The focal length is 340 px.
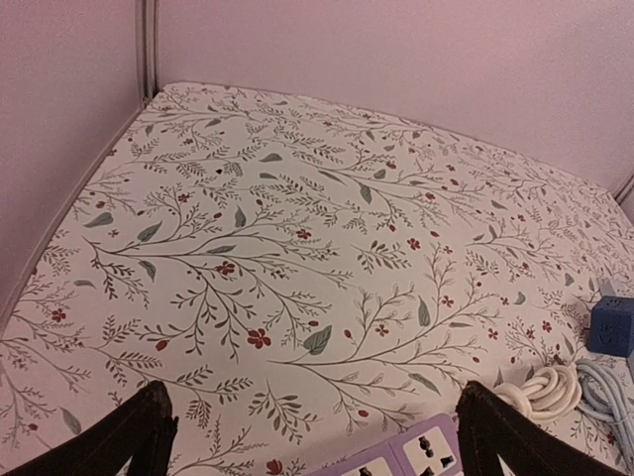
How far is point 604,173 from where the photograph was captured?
2.159 ft

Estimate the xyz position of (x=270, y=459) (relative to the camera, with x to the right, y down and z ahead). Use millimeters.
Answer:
(-30, 160, 201)

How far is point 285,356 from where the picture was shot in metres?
0.26

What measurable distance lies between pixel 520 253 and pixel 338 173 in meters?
0.28

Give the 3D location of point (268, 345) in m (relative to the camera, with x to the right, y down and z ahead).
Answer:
(-0.037, 0.092, 0.264)

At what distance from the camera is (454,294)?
33.8cm

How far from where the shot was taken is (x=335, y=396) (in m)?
0.24

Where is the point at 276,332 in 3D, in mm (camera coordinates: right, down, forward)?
(-31, 83, 273)

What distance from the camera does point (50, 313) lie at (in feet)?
0.75

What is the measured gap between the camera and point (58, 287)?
24.8 centimetres

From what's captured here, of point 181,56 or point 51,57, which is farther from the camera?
point 181,56

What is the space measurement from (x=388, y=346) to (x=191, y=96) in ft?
1.60

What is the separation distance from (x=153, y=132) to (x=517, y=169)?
0.66 m

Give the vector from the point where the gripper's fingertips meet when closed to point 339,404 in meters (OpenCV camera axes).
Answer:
(0.019, 0.080, 0.147)

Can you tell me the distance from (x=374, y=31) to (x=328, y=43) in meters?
0.08

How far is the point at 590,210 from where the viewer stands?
56.7cm

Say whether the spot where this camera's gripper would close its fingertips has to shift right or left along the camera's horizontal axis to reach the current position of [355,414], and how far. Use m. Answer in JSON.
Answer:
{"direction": "right", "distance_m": 0.032}

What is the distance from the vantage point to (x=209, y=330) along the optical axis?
10.26 inches

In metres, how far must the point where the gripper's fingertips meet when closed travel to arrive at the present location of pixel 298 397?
0.16

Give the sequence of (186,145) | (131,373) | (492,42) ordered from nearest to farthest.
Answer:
(131,373) → (186,145) → (492,42)

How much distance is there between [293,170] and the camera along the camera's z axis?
426mm

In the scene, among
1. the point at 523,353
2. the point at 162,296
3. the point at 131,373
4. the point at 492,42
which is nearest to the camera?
the point at 131,373

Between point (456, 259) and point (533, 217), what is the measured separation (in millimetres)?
229

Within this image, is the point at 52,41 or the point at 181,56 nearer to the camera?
the point at 52,41

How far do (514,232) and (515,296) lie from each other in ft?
0.41

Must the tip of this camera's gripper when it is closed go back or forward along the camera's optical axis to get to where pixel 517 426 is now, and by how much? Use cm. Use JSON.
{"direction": "back", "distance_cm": 2.9}

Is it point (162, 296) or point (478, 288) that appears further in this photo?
point (478, 288)
